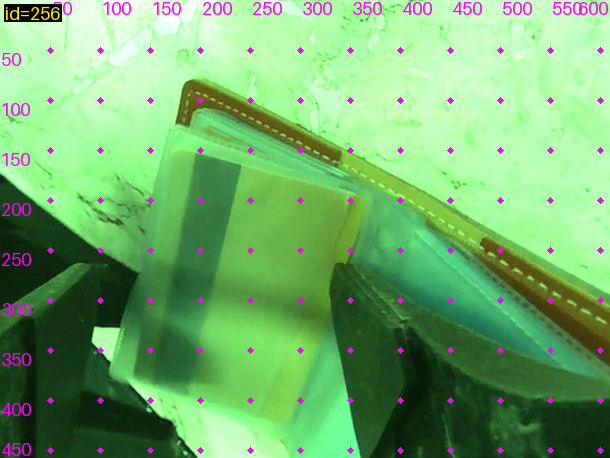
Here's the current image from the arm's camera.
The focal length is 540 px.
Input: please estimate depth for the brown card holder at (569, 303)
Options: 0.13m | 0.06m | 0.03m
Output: 0.13m
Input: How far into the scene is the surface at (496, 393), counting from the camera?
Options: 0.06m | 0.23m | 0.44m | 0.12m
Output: 0.06m
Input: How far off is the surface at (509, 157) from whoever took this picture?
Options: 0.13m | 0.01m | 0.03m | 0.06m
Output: 0.13m
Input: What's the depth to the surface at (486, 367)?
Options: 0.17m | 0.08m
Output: 0.08m
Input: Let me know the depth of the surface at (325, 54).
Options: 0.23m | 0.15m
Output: 0.15m
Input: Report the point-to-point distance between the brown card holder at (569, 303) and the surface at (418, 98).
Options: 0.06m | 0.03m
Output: 0.06m
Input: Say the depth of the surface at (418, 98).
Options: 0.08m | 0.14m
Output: 0.14m
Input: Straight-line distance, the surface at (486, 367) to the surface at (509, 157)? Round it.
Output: 0.06m.
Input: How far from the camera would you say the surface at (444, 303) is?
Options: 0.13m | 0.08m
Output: 0.13m
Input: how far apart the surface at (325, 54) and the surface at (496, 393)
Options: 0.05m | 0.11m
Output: 0.11m
